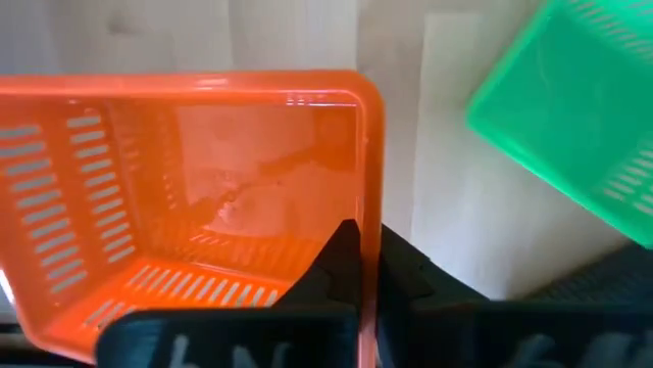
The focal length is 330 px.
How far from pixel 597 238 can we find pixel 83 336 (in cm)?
35.4

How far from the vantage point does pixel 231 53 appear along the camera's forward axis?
0.250 meters

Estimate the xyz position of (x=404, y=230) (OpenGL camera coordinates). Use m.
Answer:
(0.068, -0.041, -0.279)

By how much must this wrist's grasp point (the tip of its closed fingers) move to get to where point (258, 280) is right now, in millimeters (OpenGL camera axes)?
(-46, -34, -68)

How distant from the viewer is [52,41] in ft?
0.849

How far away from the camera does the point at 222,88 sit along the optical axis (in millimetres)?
89

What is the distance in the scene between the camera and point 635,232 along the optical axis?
20.8 centimetres

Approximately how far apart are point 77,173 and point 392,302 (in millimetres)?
162

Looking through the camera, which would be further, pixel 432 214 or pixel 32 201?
pixel 432 214

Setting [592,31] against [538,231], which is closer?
[592,31]

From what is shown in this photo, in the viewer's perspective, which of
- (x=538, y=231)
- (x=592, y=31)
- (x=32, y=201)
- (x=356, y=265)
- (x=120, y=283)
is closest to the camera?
(x=356, y=265)

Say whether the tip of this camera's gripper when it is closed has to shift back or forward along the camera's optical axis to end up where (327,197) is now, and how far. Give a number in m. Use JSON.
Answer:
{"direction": "forward", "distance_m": 0.059}

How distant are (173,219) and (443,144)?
198 mm

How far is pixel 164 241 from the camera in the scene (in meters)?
0.189

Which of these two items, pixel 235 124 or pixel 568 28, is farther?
pixel 568 28

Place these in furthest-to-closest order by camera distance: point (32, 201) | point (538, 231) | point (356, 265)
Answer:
point (538, 231) > point (32, 201) > point (356, 265)

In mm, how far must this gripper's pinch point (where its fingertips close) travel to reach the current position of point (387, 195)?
167

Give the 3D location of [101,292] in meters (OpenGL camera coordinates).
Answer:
(-0.113, -0.056, -0.165)

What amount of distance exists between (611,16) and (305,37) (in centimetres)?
21.0

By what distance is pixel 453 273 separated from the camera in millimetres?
286

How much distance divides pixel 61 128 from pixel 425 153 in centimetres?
22.9

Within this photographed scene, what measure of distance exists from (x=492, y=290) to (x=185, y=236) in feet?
0.844

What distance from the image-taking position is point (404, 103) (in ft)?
0.821

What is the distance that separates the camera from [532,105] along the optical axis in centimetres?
24.4

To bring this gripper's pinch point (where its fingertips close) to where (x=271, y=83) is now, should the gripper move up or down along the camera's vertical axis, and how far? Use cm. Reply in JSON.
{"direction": "up", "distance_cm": 4.4}

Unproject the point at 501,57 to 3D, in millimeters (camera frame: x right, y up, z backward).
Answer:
(128, 90, -235)

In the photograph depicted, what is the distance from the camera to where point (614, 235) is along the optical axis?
0.265 metres
